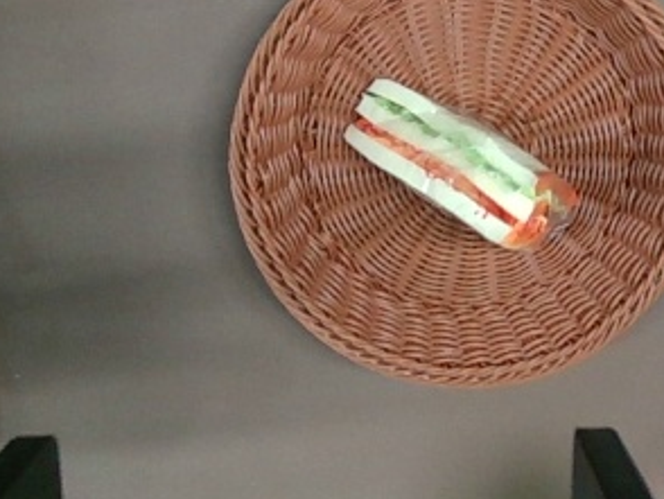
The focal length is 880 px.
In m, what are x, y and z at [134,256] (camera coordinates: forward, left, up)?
(0.617, 0.132, -0.003)

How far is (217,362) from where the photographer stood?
642mm

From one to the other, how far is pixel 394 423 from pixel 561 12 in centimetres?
31.6

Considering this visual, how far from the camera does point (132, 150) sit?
0.59m

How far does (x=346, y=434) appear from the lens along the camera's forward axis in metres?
0.66

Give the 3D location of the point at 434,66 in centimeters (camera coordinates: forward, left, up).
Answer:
(54.8, -6.6, 11.7)

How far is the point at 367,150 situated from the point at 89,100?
0.19 m

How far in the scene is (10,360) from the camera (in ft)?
2.13

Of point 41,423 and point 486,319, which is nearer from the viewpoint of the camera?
point 486,319

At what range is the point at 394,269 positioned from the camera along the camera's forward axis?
0.60 meters

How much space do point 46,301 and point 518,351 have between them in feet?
1.06

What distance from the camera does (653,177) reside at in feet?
1.79

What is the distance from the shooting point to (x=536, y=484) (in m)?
0.66

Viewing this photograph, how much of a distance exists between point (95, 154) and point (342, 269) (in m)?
0.18

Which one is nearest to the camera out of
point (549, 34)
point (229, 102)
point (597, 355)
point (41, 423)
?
point (549, 34)

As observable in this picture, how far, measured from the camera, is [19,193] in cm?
60.6

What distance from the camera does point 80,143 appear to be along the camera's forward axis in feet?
1.94

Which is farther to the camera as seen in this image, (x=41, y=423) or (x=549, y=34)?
(x=41, y=423)

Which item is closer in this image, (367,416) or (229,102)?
(229,102)

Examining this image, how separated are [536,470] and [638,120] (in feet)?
0.91

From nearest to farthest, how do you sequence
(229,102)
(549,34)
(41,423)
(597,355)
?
(549,34) < (229,102) < (597,355) < (41,423)

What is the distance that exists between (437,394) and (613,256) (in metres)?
0.16

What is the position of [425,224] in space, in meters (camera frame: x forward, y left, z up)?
(0.585, -0.063, 0.017)
